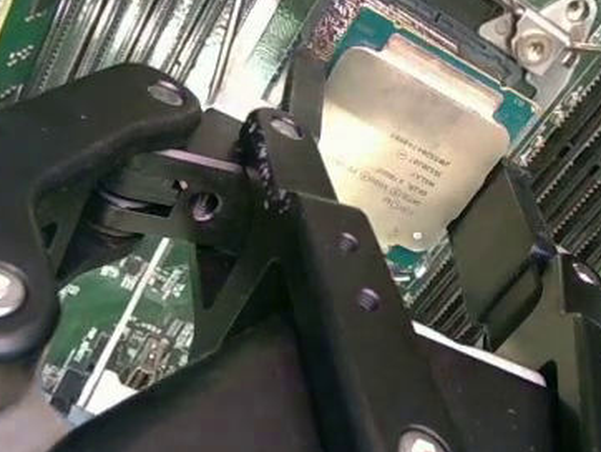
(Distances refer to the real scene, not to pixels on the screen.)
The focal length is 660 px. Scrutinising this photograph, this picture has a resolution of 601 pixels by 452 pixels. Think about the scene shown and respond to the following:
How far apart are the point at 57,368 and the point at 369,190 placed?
133mm

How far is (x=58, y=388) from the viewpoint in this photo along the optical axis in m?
0.228

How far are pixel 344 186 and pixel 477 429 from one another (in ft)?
0.256

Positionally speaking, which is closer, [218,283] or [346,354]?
[346,354]

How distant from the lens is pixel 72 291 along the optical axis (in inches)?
8.17

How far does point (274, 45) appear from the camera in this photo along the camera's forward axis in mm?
159

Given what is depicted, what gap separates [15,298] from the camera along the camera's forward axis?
0.210 ft

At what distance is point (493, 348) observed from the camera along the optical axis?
0.396 ft

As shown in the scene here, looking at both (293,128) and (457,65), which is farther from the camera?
(457,65)

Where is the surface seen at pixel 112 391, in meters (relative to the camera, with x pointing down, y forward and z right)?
(0.054, 0.224, -0.061)

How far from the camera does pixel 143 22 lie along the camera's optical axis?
0.158 metres

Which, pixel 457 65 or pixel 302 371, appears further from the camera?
pixel 457 65

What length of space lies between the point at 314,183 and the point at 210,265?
0.023 metres

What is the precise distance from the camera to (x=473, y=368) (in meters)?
0.088

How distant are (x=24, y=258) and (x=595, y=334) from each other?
78mm

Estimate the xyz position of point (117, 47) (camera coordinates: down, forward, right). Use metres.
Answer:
(-0.044, 0.162, -0.045)

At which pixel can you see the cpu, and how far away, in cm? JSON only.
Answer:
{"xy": [419, 137], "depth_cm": 14.0}

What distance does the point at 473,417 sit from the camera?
80 millimetres
